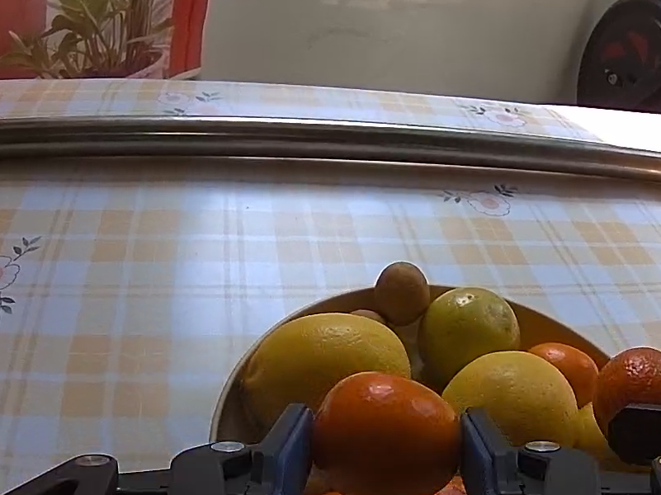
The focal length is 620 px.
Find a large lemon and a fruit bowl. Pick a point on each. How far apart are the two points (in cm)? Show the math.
Large lemon: at (324, 360), depth ≈ 22.0 cm
Fruit bowl: at (229, 401), depth ≈ 22.9 cm
Difference across the image ≈ 4.2 cm
Depth difference = 22.9 - 22.0 = 0.9 cm
Distance = √(difference across the image² + depth difference²) = √(4.2² + 0.9²) = 4.3 cm
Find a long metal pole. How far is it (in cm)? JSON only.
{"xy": [229, 145], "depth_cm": 40.2}
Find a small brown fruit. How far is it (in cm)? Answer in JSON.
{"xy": [403, 291], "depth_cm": 27.8}
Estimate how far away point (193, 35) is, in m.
1.174
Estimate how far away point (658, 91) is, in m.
1.243
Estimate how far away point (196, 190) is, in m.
0.379
